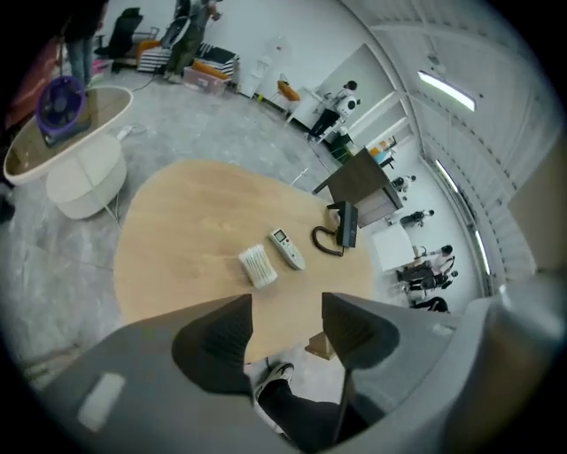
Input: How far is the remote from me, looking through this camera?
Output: 0.328 meters.
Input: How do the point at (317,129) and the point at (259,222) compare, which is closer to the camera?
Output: The point at (259,222).
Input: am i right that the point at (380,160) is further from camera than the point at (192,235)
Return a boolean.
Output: True
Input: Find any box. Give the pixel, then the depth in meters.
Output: (259,265), 0.242 meters
